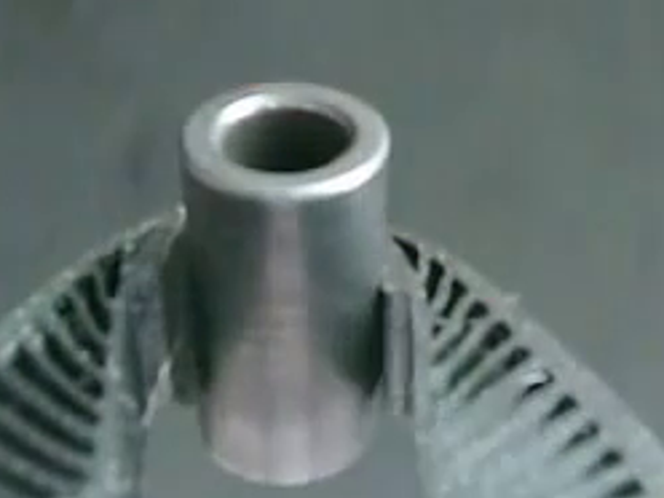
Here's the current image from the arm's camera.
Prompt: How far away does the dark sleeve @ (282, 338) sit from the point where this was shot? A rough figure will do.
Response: 12 centimetres

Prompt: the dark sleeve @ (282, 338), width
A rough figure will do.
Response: 2 centimetres

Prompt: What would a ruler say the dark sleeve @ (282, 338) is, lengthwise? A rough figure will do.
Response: 4 centimetres

